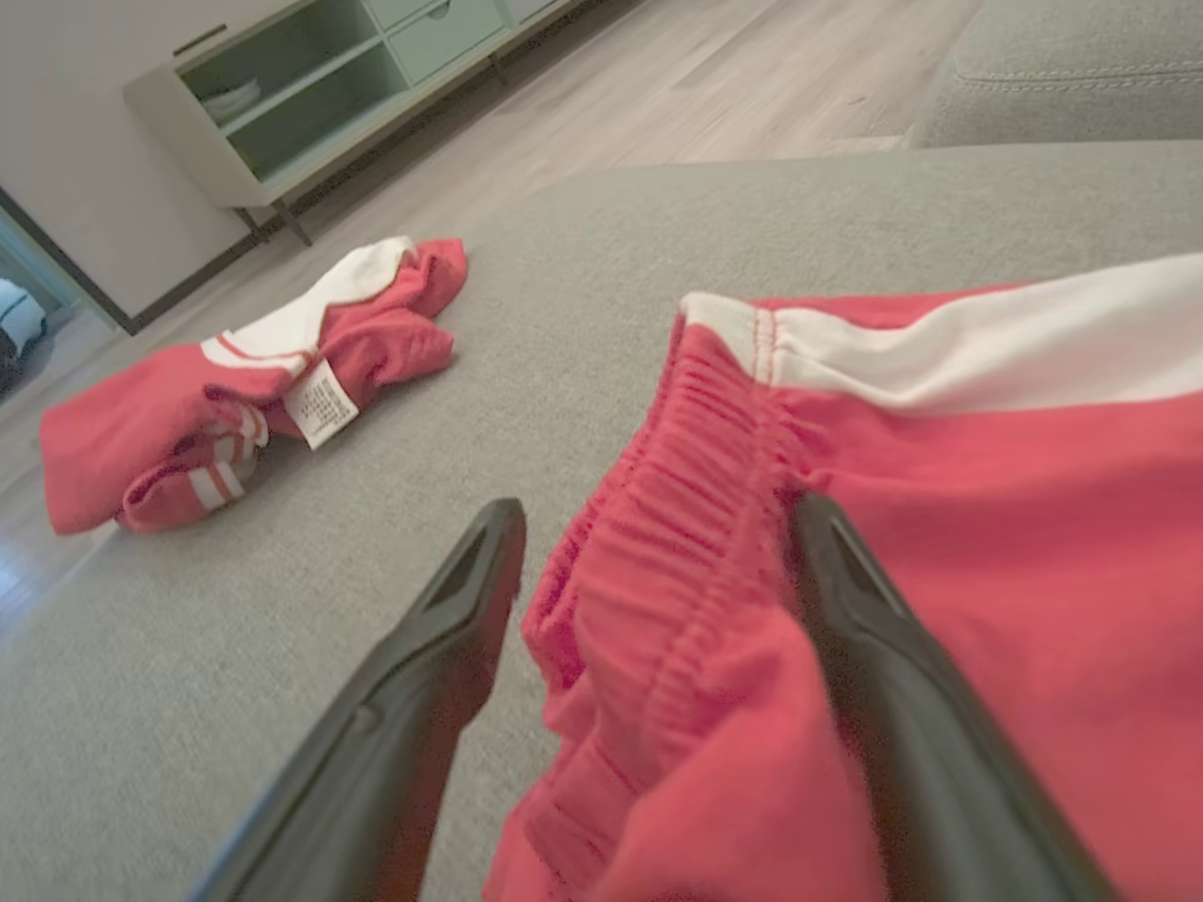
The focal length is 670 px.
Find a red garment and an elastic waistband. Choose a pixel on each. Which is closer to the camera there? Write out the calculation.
Red garment: at (185, 422), depth ≈ 24.6 cm
Elastic waistband: at (662, 559), depth ≈ 9.0 cm
Compare the depths: 9.0 < 24.6
Closer: elastic waistband
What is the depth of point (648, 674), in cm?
7.9
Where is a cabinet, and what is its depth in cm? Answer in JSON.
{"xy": [388, 41], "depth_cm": 184.5}
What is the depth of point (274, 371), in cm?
27.0
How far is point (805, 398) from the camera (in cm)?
11.7
